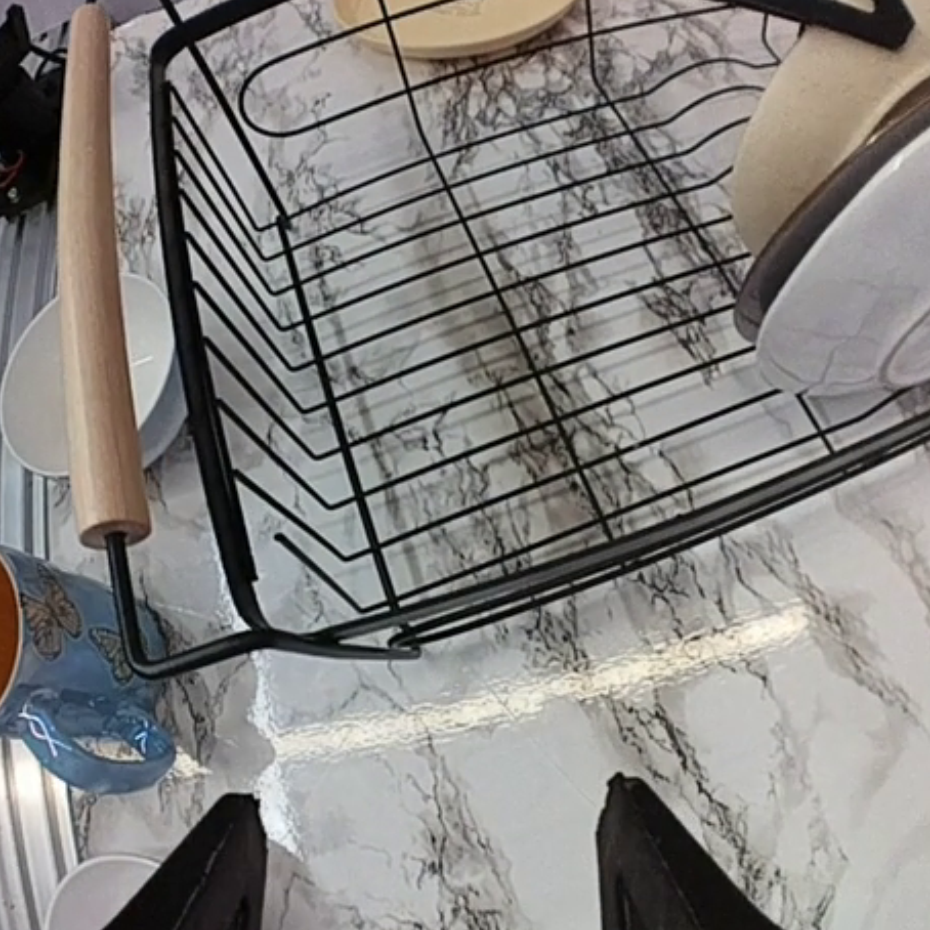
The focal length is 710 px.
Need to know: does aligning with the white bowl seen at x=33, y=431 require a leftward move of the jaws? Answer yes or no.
yes
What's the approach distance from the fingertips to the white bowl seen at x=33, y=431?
The approach-axis offset between the TCP and the white bowl seen at x=33, y=431 is 10.3 in.
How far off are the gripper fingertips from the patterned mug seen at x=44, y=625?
The patterned mug seen at x=44, y=625 sits 8.5 in from the gripper's fingertips.
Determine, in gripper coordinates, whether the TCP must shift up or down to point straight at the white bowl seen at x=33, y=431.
To aim directly at the white bowl seen at x=33, y=431, the end effector must shift, in its own frame, down.
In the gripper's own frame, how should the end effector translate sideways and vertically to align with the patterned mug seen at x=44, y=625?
Aligning the claw with the patterned mug seen at x=44, y=625 in the end effector's frame takes 5.9 in left and 3.1 in down.
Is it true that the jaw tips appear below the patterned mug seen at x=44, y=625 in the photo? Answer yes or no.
Yes.
